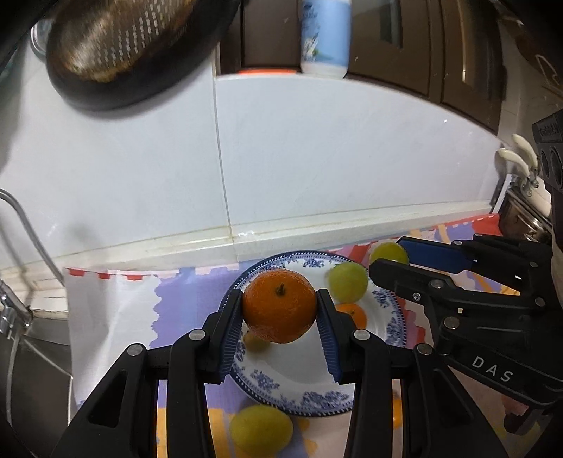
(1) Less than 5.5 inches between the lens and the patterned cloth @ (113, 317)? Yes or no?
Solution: No
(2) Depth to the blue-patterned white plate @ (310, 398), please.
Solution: 6.2 inches
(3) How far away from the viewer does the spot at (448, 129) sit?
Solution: 9.7 inches
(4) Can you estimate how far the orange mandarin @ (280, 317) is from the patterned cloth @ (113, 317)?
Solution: 10.7 inches
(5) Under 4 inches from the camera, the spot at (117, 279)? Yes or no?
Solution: No
